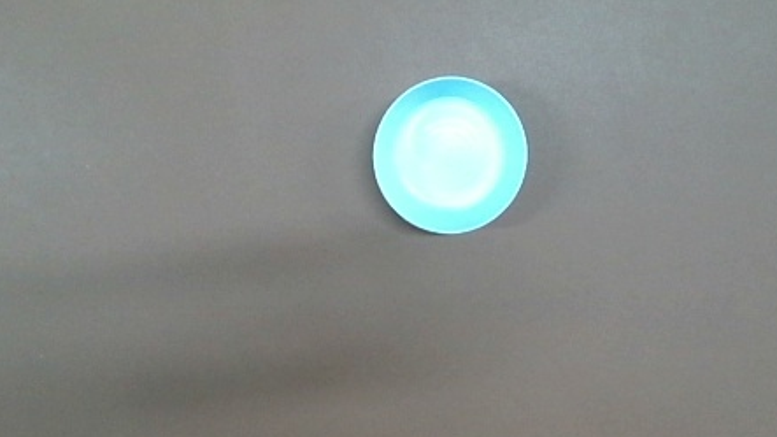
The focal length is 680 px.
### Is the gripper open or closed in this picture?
No gripper is visible in the picture, so it's not possible to tell.

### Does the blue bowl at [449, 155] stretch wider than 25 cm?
No

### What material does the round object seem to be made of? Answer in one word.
Plastic

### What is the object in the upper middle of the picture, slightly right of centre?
It is a round, light blue dish that looks like a bowl.

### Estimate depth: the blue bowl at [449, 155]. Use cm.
56.4 cm

